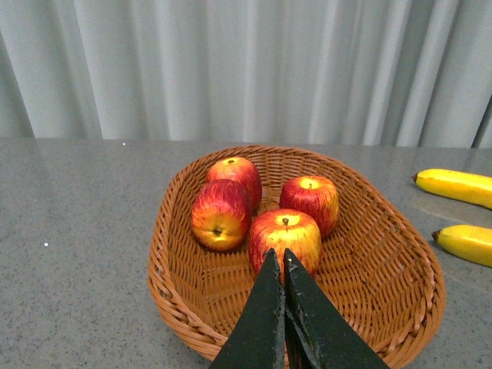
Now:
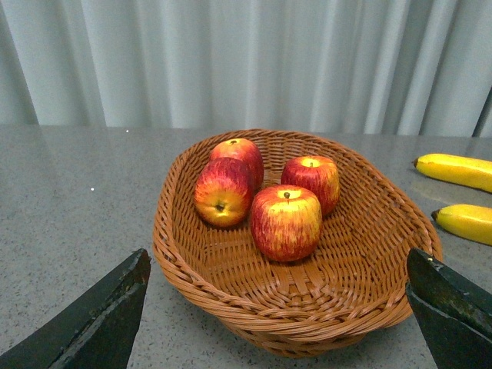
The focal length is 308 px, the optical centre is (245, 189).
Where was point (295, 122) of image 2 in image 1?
[293, 133]
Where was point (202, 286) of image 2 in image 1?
[199, 327]
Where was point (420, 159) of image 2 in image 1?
[420, 174]
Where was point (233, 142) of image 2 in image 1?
[230, 162]
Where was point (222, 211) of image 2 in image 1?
[219, 236]
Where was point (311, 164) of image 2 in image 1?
[310, 186]
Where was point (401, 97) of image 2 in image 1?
[400, 108]
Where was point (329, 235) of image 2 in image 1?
[328, 258]
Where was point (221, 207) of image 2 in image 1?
[219, 232]
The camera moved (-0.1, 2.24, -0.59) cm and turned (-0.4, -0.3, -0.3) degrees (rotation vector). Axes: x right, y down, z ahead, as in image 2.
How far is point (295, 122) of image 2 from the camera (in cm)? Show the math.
Match in image 1: (293, 133)
Lens distortion: small
With the camera's turn undone = (293, 133) rotated by (0.4, 0.3, 0.3) degrees = (295, 131)
Disparity in y = 131 - 122 = 9 px, too small to triangulate
Estimated depth ≈ 69.2 cm
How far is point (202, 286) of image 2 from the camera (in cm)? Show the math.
Match in image 1: (199, 327)
Lens distortion: small
With the camera's turn undone = (199, 327) rotated by (0.4, 0.3, 0.3) degrees = (200, 324)
Disparity in y = 324 - 286 = 38 px
Pixels from centre = 324 - 189 = 135 px
Depth = (focal length · move down - pixels from centre · move ahead) / disparity = (308 · 2.24 - 135 · (-0.59)) / 38 = (689.92 - (-79.65)) / 38 = 769.57 / 38 = 20.3 cm
